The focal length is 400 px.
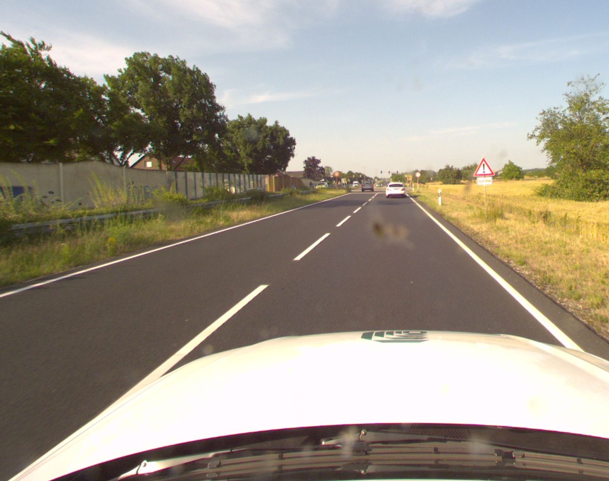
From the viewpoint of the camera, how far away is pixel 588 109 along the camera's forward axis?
22.0 meters

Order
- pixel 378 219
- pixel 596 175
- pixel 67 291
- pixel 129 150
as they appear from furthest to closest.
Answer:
1. pixel 129 150
2. pixel 596 175
3. pixel 378 219
4. pixel 67 291

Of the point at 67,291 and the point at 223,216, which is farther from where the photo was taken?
the point at 223,216

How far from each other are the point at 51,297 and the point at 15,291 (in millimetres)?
1009

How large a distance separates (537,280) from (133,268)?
7.17m

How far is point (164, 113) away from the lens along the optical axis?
4833 cm

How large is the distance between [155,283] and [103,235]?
17.2 feet

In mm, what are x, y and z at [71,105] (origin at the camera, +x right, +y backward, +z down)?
(-18188, -35650, -11014)

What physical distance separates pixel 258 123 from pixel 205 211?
204 feet

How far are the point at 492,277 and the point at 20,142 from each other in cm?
3150

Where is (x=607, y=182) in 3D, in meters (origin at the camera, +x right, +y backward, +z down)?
(18.84, -21.62, -3.35)

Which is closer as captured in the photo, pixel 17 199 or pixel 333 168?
pixel 17 199

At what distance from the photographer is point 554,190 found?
25941mm

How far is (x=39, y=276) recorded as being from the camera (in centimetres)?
853

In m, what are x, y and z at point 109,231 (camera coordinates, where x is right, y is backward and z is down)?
(-4.58, -11.17, -0.32)

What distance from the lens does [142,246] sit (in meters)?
11.6

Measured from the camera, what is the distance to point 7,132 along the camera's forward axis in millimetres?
28846

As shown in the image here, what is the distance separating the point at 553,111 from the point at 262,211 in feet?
68.8

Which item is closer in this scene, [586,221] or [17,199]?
[17,199]

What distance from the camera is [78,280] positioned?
766 centimetres

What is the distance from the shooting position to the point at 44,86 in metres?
29.6

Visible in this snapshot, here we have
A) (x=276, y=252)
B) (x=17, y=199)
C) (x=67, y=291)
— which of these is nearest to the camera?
(x=67, y=291)

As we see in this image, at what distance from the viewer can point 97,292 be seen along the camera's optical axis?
680cm
